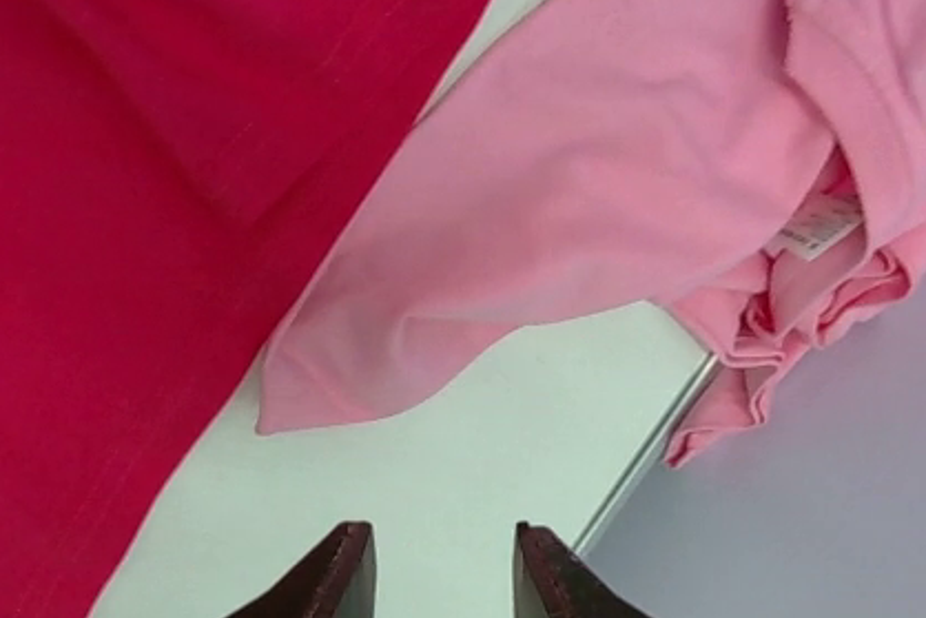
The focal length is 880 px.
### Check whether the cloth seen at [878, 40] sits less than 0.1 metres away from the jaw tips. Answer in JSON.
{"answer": false}

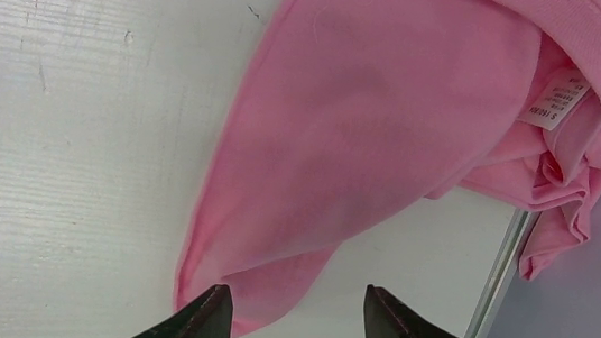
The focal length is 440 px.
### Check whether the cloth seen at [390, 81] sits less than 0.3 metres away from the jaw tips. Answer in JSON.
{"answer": true}

